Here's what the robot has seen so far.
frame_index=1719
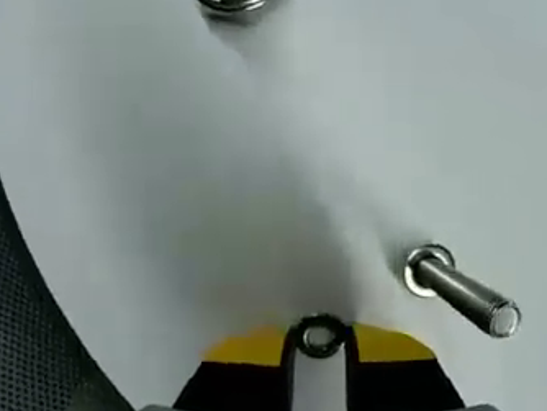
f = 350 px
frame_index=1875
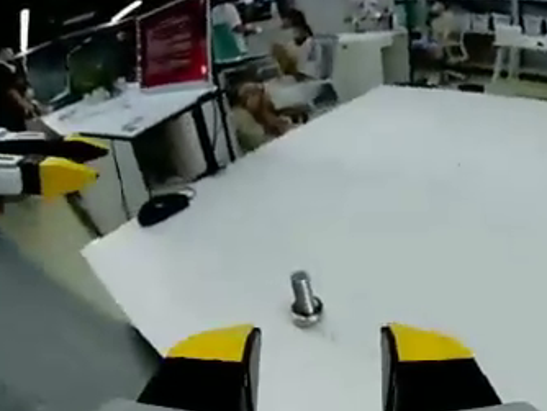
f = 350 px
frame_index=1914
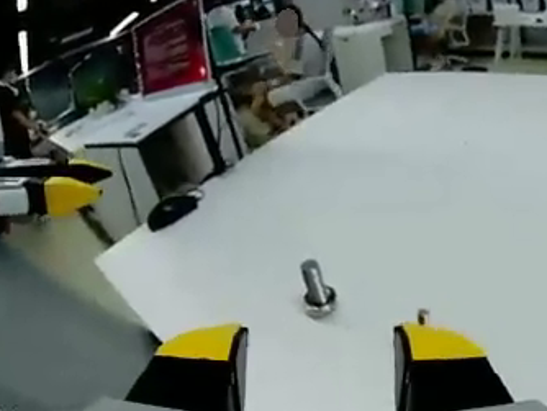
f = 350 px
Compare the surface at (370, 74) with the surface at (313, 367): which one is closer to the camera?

the surface at (313, 367)

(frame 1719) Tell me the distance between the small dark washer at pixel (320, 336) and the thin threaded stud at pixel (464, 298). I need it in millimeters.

~60 millimetres

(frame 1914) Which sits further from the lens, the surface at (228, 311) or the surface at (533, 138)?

the surface at (533, 138)

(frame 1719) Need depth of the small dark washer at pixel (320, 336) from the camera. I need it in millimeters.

~122 millimetres

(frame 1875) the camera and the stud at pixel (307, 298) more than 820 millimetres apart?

nope

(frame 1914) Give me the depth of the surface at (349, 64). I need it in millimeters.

~3308 millimetres

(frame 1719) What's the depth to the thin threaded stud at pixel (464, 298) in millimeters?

~77 millimetres

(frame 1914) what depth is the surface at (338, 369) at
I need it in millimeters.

~300 millimetres

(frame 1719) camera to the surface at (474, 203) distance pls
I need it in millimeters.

~118 millimetres

